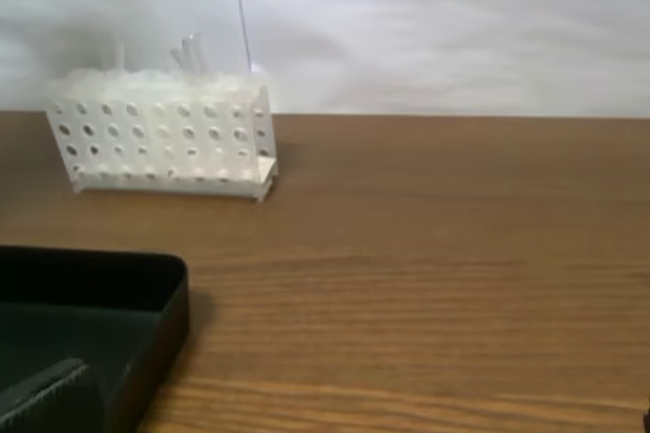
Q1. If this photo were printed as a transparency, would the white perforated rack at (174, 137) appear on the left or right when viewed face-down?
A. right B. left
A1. A

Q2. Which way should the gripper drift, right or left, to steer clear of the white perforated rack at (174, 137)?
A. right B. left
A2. A

